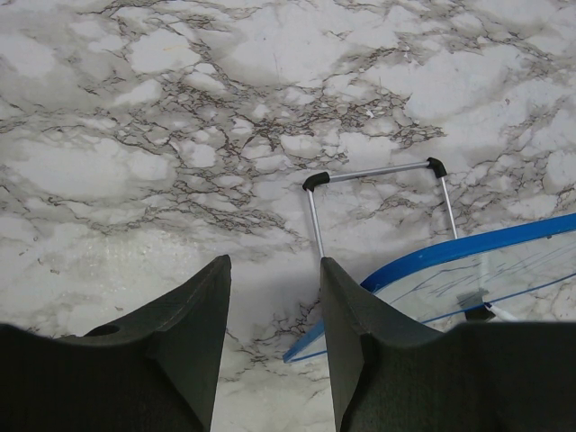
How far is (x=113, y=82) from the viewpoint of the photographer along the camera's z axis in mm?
290

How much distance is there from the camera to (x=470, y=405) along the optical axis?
0.034m

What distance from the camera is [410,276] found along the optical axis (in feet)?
0.380

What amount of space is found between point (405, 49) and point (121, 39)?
282mm

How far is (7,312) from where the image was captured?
0.249 metres

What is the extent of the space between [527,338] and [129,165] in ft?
0.986

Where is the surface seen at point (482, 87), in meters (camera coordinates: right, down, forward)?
(0.220, -0.152, 0.400)

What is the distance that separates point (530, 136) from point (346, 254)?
0.278 metres

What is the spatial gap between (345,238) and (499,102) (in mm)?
258

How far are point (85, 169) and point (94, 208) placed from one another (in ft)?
0.104

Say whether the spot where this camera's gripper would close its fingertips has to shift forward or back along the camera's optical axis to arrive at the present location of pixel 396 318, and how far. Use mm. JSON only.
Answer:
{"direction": "back", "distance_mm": 66}

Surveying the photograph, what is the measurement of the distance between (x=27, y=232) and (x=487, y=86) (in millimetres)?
474

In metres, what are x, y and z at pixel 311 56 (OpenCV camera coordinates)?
(0.020, -0.161, 0.345)

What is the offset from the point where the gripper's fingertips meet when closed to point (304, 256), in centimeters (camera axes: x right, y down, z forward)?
(1.9, 1.3, 16.5)

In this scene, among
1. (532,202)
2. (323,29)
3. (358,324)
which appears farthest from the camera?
(532,202)

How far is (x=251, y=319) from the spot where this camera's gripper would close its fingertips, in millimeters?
161

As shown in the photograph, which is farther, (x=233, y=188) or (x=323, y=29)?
(x=323, y=29)

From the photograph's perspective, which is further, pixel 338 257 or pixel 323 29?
pixel 323 29

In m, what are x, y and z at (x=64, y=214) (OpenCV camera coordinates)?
(-0.173, -0.004, 0.267)

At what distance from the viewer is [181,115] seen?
0.302 metres

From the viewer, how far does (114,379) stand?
53 millimetres

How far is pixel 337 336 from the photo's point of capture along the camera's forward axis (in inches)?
3.92

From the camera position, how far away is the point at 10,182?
260 mm

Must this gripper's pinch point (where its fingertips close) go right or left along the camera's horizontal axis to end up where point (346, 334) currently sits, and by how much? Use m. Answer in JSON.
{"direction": "right", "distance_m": 0.020}

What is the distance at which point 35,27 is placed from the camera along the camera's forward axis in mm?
279

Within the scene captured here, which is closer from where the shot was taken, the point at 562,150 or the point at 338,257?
the point at 338,257

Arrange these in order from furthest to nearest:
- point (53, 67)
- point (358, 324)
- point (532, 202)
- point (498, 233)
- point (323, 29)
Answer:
1. point (532, 202)
2. point (323, 29)
3. point (53, 67)
4. point (498, 233)
5. point (358, 324)
